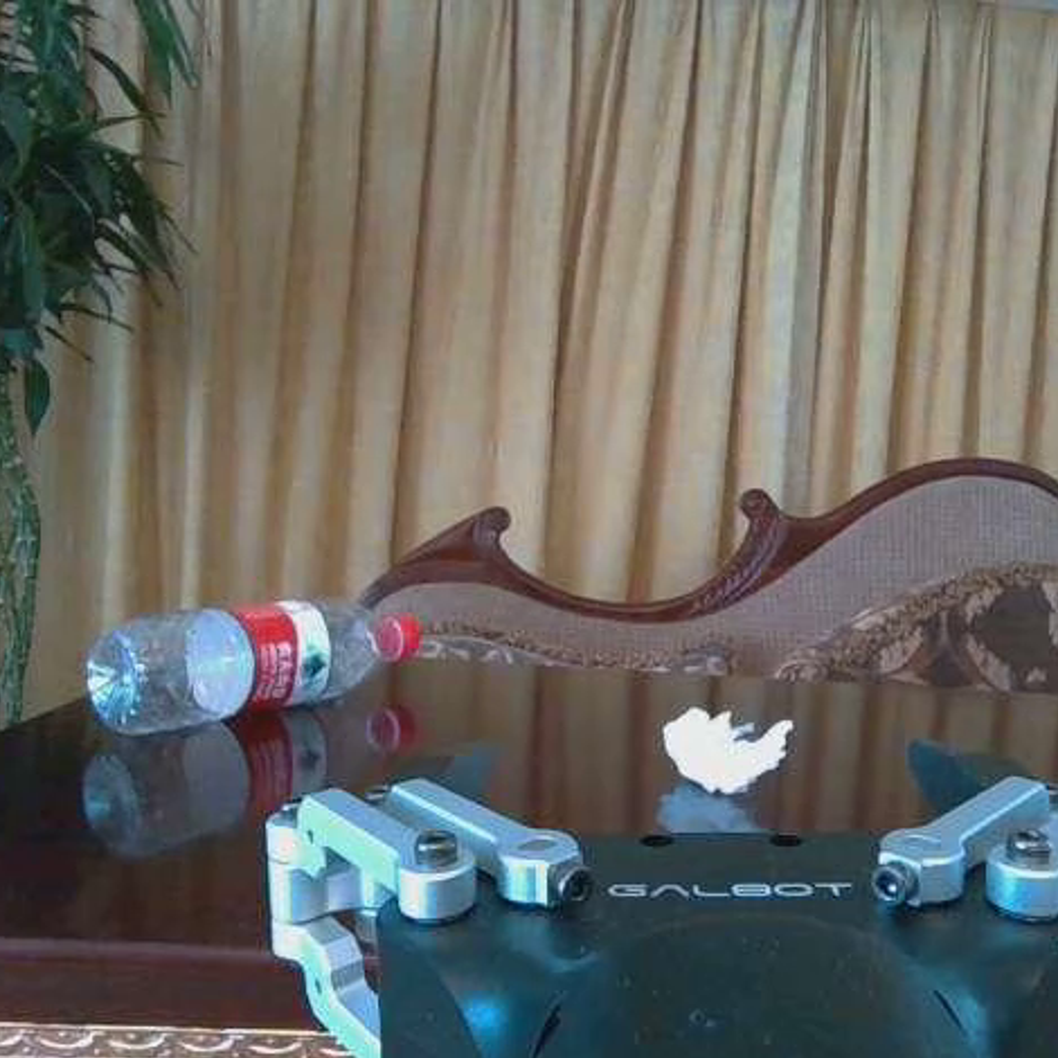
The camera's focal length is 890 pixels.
the bottle near [181, 669] est. width: 2 inches.
length estimate for the bottle near [181, 669]: 8 inches.
